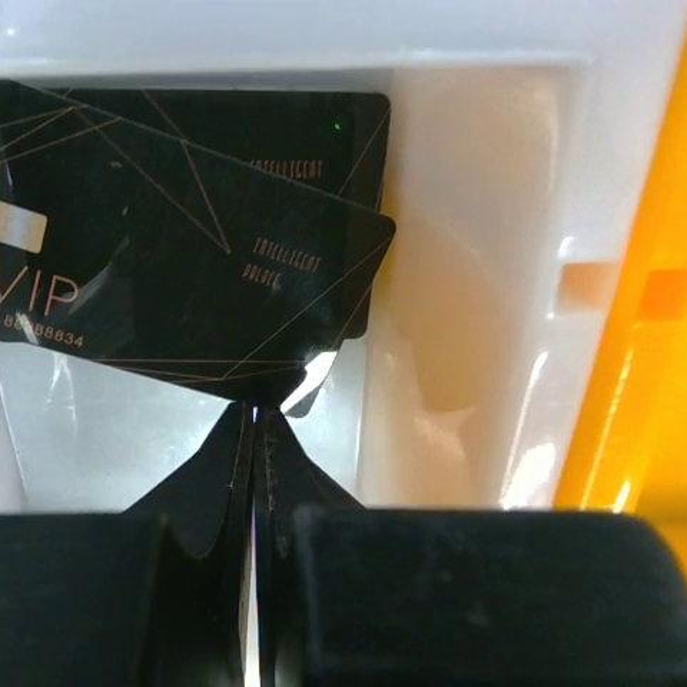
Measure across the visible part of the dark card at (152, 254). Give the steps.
True size: about 5.3 cm
Endpoints: (111, 364), (194, 145)
Apparent size = sqrt((194 - 111)^2 + (364 - 145)^2) = 234 px
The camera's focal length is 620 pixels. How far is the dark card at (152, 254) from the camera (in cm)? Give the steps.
Distance = focal length * true size / apparent size = 620 * 5.3 / 234 = 14.0 cm
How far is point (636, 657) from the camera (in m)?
0.030
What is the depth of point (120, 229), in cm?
12.8
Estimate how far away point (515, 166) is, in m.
0.077
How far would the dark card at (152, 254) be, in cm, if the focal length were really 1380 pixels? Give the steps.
Distance = focal length * true size / apparent size = 1380 * 5.3 / 234 = 31.3 cm
